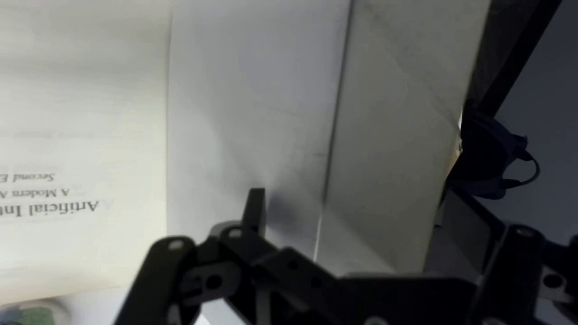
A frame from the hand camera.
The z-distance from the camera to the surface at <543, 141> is 163.9 cm.
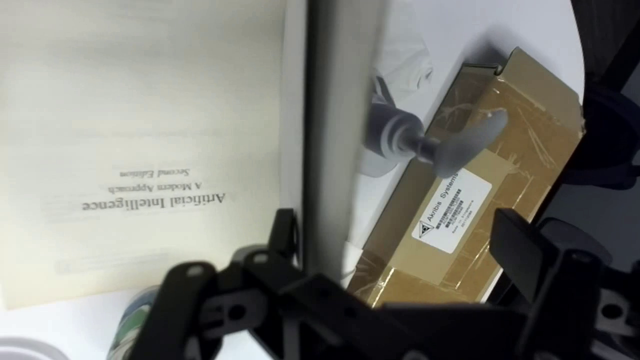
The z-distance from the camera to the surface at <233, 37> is 23.8 cm.
